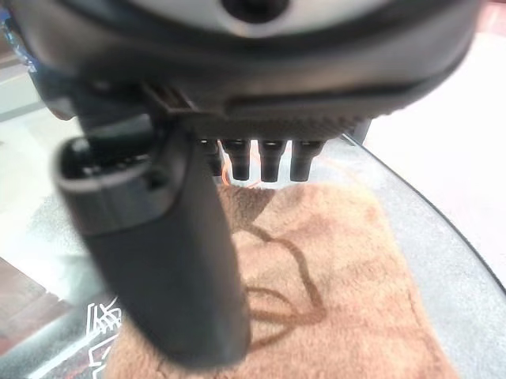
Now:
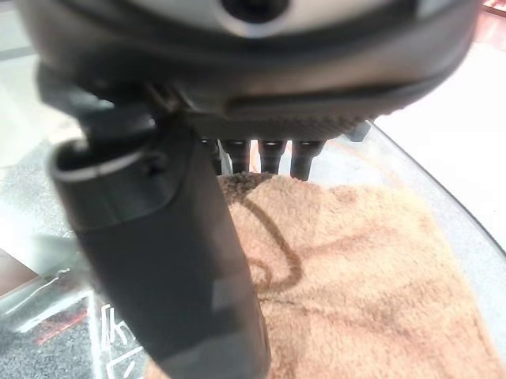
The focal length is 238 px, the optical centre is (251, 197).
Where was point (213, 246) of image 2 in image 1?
on the gripper
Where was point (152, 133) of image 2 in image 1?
on the gripper
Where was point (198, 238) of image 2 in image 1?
on the gripper
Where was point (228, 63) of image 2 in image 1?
on the gripper
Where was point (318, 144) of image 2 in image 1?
on the gripper
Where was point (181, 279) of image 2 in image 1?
on the gripper
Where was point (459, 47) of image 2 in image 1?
on the gripper
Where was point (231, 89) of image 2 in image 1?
on the gripper
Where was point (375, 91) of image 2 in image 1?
on the gripper
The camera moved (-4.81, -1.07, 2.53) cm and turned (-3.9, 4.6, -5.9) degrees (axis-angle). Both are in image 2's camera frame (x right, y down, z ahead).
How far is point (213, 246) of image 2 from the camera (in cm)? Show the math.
Match in image 1: it moves with the camera, so can't triangulate
Depth by eye: about 6.0 cm
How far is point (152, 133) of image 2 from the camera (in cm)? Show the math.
Match in image 1: it moves with the camera, so can't triangulate
Depth by eye: about 4.8 cm
